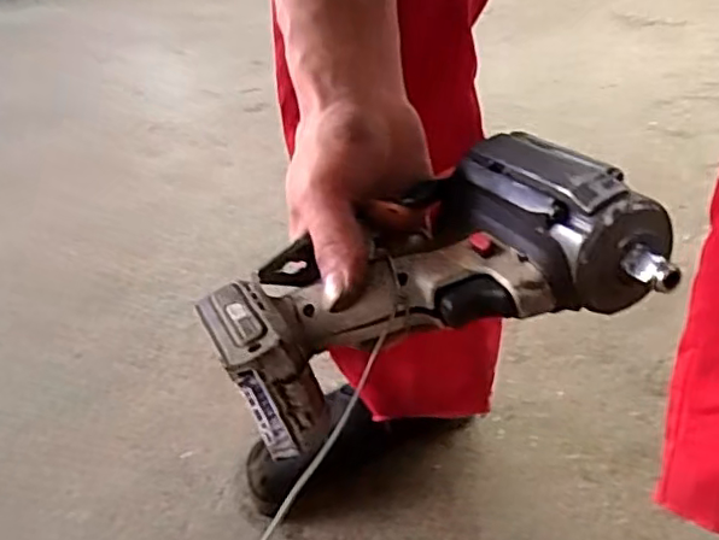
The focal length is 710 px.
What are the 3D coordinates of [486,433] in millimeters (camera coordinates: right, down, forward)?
(134, 172, 749)

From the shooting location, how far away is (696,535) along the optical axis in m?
0.615

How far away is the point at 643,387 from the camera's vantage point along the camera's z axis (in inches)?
32.00

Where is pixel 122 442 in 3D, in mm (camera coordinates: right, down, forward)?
(-258, 188, 775)

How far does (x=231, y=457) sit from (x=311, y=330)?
448 mm

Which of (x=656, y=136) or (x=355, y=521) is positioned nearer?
(x=355, y=521)

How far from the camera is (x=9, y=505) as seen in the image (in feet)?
2.267

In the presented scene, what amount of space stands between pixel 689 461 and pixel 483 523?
20.4 centimetres

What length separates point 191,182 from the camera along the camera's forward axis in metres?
1.500

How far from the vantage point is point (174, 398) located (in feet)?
2.749

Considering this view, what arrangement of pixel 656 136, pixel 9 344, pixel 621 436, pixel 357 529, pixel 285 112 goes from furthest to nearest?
pixel 656 136 → pixel 9 344 → pixel 621 436 → pixel 357 529 → pixel 285 112

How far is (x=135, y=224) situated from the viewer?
1.292 metres

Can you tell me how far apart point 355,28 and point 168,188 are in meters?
1.149

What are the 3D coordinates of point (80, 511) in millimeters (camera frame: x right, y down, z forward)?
(-270, 234, 689)

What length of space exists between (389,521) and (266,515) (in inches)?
4.44

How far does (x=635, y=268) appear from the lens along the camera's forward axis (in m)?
0.304

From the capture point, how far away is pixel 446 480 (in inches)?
27.19

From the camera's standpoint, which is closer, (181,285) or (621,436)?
(621,436)

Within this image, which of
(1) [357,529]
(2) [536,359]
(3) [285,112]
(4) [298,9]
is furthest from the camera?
(2) [536,359]

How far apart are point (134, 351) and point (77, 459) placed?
7.93 inches

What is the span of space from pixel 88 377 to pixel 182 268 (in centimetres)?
28.9

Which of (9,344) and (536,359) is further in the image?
(9,344)

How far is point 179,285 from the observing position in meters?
1.097
